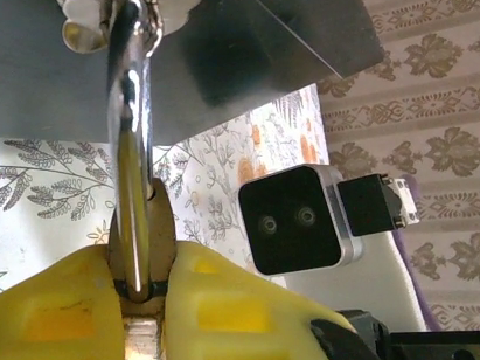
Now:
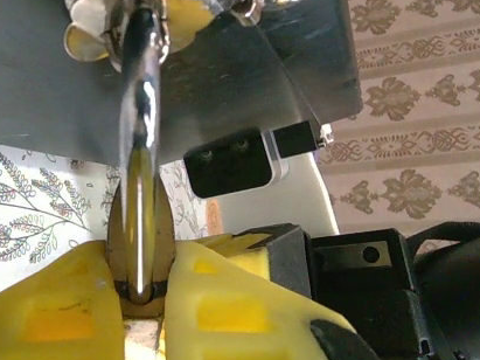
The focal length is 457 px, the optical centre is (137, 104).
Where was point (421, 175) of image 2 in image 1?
[466, 132]
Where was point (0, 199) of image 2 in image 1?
[41, 165]
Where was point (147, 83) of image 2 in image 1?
moved
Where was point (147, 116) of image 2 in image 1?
moved
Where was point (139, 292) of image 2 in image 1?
moved
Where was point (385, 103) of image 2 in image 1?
[426, 61]
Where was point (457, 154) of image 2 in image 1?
out of view
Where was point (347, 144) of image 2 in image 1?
[387, 105]
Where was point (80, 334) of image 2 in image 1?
on the gripper
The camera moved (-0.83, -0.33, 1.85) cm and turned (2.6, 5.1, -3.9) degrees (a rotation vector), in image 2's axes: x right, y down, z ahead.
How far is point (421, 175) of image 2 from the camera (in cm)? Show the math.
In image 1: (466, 132)
Lens distortion: too large to triangulate
Depth ~ 63.0 cm
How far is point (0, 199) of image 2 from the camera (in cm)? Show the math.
In image 1: (41, 165)
Lens distortion: small
With the camera's turn undone = (41, 165) rotated by (-2.6, -5.1, 3.9) degrees = (-8, 180)
Parallax in y = 180 - 199 = -19 px
Pixels from centre = 180 - 104 = 76 px
Depth = (focal length * move down - pixels from centre * move ahead) / parallax = (457 * (-0.33) - 76 * 1.85) / (-19) = (-150.81 - 140.6) / (-19) = -291.41 / (-19) = 15.3 cm
